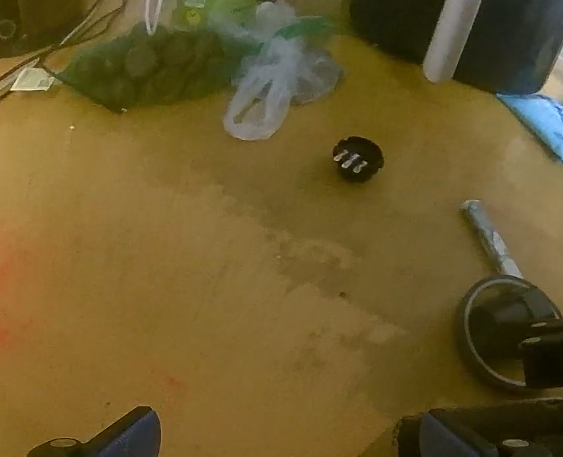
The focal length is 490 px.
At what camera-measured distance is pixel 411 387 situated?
28.0 centimetres

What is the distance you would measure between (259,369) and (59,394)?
12.0 cm

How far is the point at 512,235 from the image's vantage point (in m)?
0.378

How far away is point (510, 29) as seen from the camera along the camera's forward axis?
460 mm

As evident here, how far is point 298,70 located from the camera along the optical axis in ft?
1.472

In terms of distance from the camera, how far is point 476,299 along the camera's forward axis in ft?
1.013

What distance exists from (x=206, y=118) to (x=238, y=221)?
122 millimetres

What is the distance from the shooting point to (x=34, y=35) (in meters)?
0.477

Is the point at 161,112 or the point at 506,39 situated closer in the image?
the point at 161,112

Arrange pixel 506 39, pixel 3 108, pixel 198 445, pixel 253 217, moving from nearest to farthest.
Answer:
pixel 198 445
pixel 253 217
pixel 3 108
pixel 506 39

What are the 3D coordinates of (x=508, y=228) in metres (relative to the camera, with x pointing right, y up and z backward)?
(0.191, 0.005, -0.383)

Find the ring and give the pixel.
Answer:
[498, 326]

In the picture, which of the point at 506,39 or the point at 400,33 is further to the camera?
the point at 400,33

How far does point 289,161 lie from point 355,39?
0.836ft

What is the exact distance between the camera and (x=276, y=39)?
0.454 m

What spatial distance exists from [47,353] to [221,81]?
0.939 feet

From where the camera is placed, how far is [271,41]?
0.453 metres

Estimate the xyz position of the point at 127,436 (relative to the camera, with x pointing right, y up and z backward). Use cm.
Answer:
(-3.9, -5.0, -10.9)
